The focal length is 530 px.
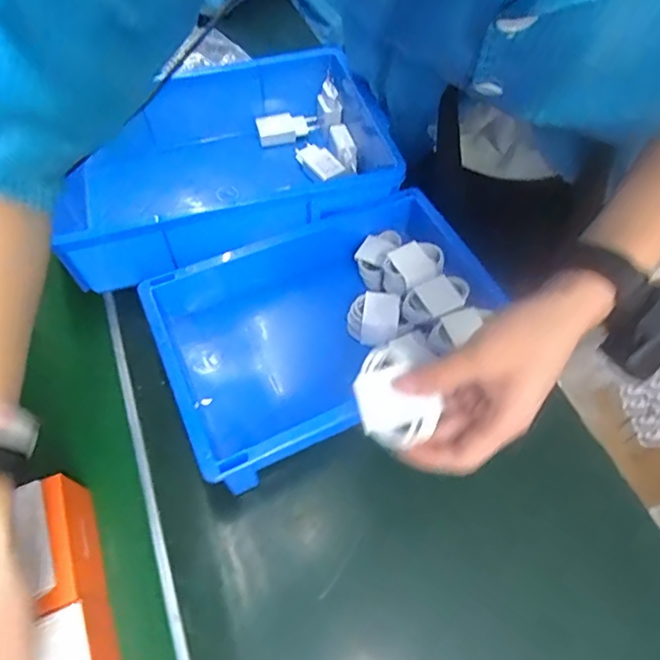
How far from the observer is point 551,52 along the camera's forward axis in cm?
28.4

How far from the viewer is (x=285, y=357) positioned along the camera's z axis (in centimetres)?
56.8

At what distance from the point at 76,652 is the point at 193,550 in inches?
4.23

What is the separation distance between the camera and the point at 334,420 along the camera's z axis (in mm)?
424

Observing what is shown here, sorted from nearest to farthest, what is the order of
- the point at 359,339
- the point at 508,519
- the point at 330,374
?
1. the point at 508,519
2. the point at 359,339
3. the point at 330,374

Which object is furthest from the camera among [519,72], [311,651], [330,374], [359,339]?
[330,374]

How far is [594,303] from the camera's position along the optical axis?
1.058 feet

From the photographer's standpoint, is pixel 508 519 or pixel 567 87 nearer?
pixel 567 87

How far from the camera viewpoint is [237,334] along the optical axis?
546 mm

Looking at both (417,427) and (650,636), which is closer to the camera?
(417,427)

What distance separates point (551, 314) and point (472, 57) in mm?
163

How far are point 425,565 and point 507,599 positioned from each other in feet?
0.228

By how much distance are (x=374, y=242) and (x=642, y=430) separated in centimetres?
59.7

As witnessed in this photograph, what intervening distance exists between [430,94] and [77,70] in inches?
14.56

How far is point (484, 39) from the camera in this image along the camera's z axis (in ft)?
0.941

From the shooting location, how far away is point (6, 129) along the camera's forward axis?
27.0 cm

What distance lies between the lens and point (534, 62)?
0.298 metres

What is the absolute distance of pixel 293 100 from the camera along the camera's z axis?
689mm

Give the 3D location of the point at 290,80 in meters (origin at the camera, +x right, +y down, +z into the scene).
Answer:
(-0.051, -0.318, 0.670)

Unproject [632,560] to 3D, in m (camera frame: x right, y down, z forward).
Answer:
(0.250, 0.190, 0.433)

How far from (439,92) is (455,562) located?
0.437 m

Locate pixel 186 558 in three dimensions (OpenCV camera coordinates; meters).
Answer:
(-0.119, 0.190, 0.436)

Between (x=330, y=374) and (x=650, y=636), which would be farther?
(x=330, y=374)
